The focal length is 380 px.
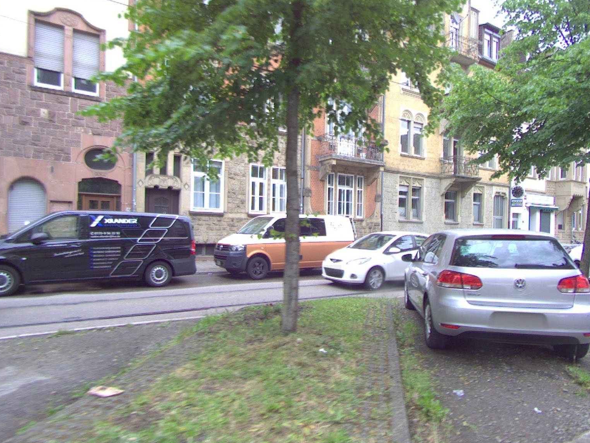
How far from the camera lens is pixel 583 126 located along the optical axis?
7.66m

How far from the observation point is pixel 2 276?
5.62 m

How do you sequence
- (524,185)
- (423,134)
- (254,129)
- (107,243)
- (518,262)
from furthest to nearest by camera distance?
(524,185), (107,243), (423,134), (254,129), (518,262)

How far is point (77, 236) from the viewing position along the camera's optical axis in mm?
8502

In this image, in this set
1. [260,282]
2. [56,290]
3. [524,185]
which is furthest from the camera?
[524,185]

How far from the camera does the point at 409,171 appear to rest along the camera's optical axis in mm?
21122

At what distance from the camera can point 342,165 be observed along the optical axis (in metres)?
18.3

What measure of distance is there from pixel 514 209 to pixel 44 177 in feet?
91.4

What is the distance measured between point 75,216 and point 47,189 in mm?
4712

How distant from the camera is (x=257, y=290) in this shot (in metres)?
8.56

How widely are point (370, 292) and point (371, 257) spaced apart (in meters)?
2.36

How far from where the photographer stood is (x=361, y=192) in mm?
18999

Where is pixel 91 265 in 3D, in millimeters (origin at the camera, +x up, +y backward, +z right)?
(-978, -8650, -4681)

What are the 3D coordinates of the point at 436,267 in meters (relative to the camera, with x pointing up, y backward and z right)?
(-0.53, -4.56, 1.69)

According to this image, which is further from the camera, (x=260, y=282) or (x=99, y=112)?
(x=260, y=282)

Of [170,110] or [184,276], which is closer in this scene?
[170,110]

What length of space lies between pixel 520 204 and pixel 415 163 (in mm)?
10961

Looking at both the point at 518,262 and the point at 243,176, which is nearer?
the point at 518,262

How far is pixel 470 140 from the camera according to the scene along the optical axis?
8952 millimetres

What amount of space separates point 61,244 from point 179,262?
2662 millimetres

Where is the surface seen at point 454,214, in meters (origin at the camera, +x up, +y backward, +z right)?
(0.37, -23.34, 9.69)

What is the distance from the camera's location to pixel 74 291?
788cm

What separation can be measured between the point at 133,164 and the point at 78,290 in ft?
21.1
